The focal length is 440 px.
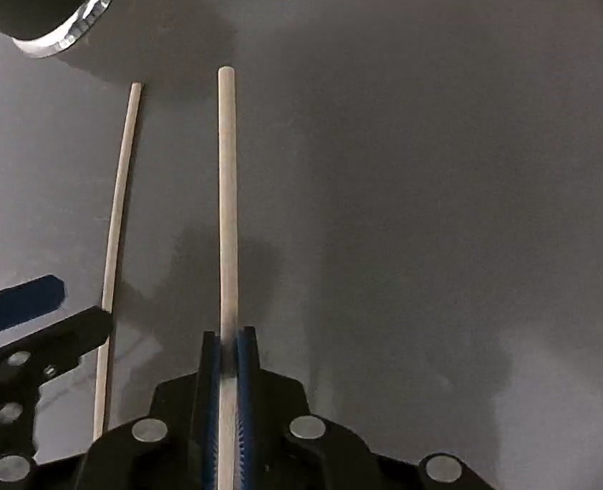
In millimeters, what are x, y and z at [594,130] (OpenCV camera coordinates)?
(117, -42, 140)

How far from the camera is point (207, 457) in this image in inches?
2.92

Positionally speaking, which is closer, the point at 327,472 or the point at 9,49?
the point at 327,472

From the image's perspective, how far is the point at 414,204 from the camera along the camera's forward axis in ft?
0.534

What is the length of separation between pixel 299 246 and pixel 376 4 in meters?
0.110

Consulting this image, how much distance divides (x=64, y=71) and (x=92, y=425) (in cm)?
21.2

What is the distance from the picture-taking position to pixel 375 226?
0.167 meters

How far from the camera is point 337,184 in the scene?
17.3 cm

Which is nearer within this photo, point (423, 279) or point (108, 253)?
point (423, 279)

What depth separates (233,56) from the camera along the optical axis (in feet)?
0.622

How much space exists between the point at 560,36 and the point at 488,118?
0.172 feet

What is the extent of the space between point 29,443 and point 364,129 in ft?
0.536

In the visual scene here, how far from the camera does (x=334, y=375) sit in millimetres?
169

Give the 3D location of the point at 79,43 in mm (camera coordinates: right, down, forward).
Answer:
(-132, -126, 225)

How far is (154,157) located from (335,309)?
0.112 m

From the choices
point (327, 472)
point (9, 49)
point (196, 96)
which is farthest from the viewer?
point (9, 49)

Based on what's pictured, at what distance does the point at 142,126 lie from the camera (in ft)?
0.669

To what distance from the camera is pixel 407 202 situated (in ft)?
0.537

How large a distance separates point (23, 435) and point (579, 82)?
0.232 m

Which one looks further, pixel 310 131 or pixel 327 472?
pixel 310 131

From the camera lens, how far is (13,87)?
0.804 ft

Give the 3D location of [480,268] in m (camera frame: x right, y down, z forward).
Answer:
(0.067, 0.009, 0.154)

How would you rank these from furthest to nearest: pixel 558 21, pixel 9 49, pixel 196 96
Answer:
1. pixel 9 49
2. pixel 196 96
3. pixel 558 21
